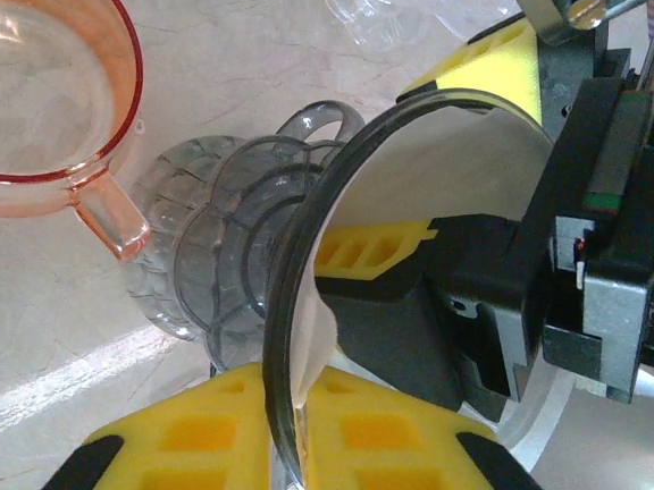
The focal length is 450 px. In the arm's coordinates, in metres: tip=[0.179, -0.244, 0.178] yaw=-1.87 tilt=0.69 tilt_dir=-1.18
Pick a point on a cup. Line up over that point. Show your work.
Cup: pixel (34, 65)
Spot straight below the gripper: (119, 278)
Gap right in the picture ≈ -0.036 m
Gap up in the picture ≈ 0.104 m
Picture right, in the arm's axes = (cos(yaw), sin(yaw)) = (cos(-1.87), sin(-1.87)) = (-0.295, -0.956)
Picture up, in the arm's axes = (-sin(yaw), cos(yaw)) = (0.956, -0.295)
Move = gap right × picture right + gap up × picture up = -0.036 × (-0.295, -0.956) + 0.104 × (0.956, -0.295) = (0.110, 0.004) m
Target = tip + move = (0.179, -0.244) + (0.110, 0.004) = (0.289, -0.240) m
Distance to move = √(0.110² + 0.004²) = 0.110 m
Lined up before moving (within 0.02 m)? 0.110 ≥ 0.02, so no
